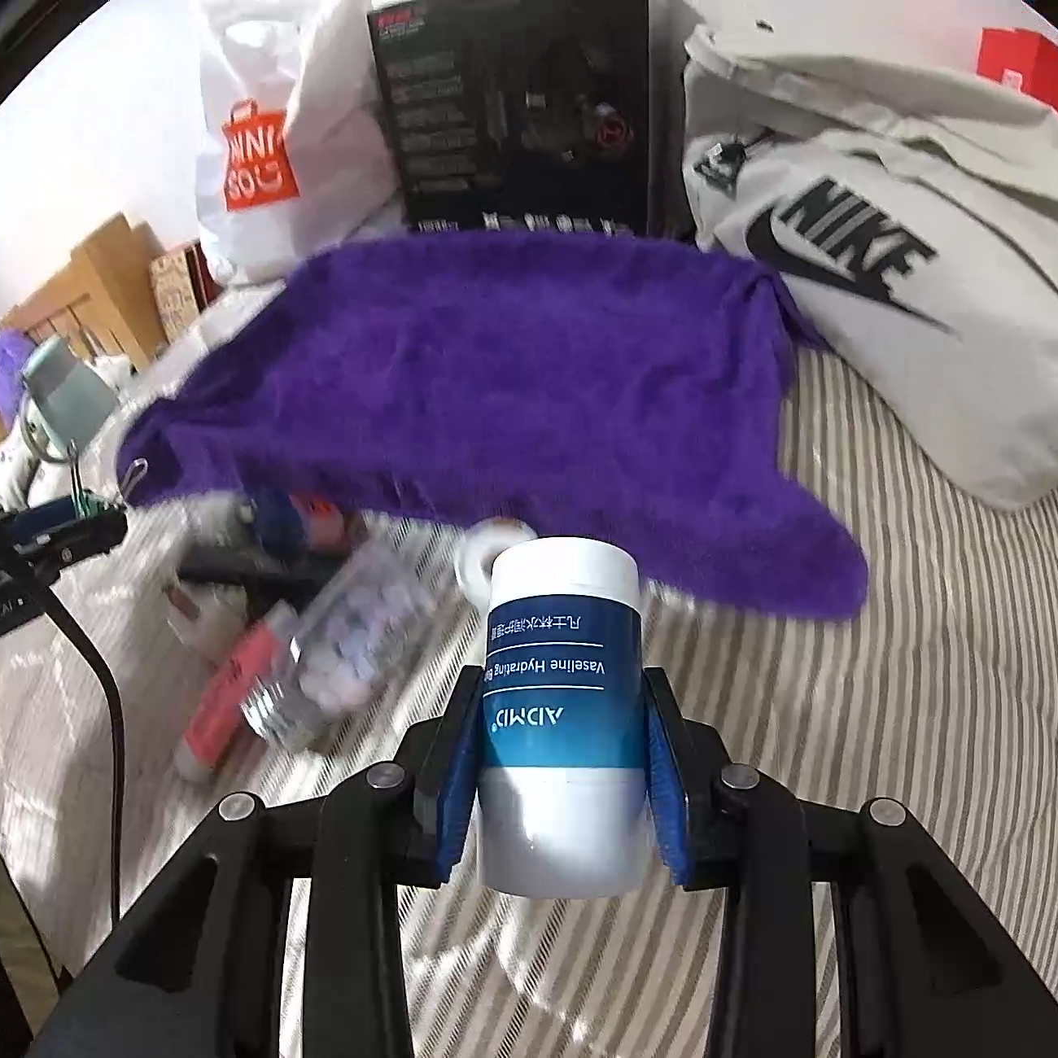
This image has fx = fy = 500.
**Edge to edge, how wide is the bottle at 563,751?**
Approximately 3.1 cm.

